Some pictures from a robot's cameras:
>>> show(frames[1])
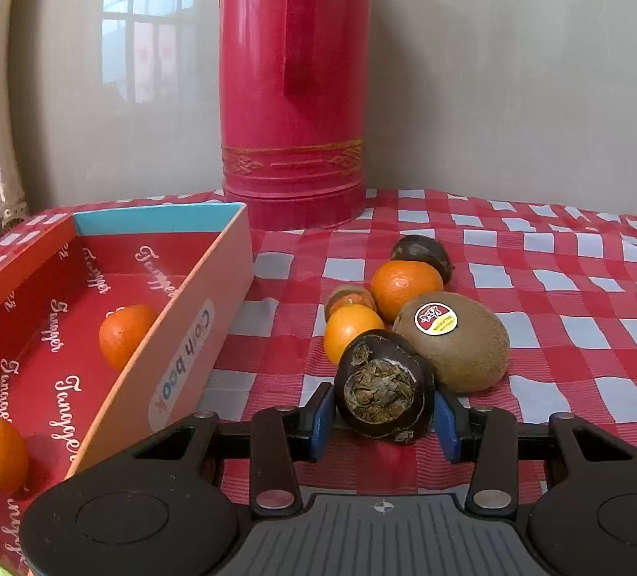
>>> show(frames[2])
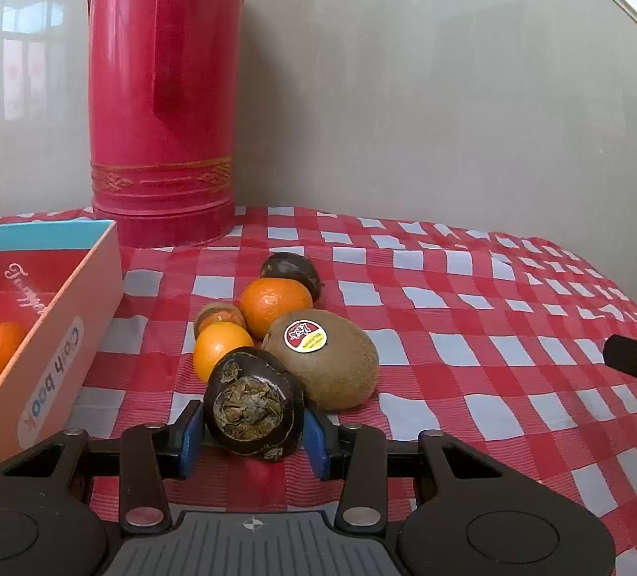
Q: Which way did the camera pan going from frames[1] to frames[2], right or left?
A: right
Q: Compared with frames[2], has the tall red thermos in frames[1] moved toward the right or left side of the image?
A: right
